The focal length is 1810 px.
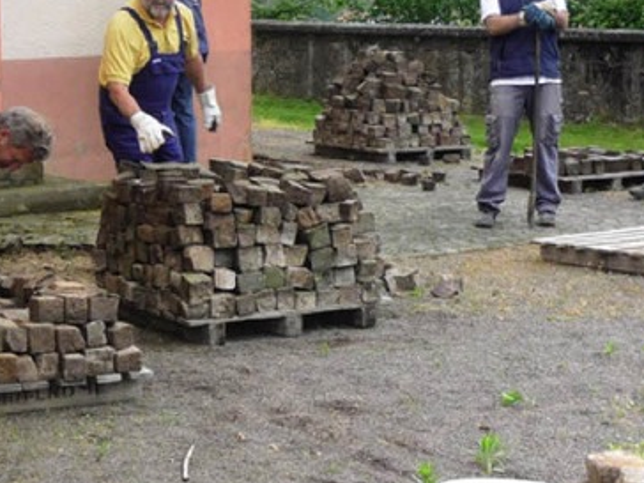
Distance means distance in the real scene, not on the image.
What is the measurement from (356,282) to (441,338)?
57cm

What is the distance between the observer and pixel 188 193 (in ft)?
31.0

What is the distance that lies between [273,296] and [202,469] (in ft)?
8.56

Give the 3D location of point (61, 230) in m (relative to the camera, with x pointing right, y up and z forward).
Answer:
(-1.84, 0.07, 12.88)

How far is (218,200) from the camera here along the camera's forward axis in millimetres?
9488

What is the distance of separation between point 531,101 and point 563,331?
12.4 ft

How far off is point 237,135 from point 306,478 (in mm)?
8404

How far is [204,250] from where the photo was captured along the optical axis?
9491 millimetres

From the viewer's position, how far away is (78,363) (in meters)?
8.01

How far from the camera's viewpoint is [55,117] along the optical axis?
45.6 ft

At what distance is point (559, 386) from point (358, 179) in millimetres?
7519

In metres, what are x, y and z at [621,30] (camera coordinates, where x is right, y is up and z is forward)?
(3.50, 2.46, 21.12)

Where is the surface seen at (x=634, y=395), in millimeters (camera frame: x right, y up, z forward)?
(1480, -729, 8530)

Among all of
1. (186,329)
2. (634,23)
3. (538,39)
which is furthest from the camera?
(634,23)

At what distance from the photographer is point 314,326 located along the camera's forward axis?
10.1 metres

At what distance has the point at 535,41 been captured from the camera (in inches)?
519

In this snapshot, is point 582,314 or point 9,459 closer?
point 9,459

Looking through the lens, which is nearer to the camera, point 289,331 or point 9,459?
point 9,459

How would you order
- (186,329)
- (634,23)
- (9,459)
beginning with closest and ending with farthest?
(9,459) → (186,329) → (634,23)

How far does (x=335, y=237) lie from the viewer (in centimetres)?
984

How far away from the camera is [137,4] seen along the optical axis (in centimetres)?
1119

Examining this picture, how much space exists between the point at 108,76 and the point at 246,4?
14.5 feet

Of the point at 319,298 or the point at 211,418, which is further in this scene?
the point at 319,298
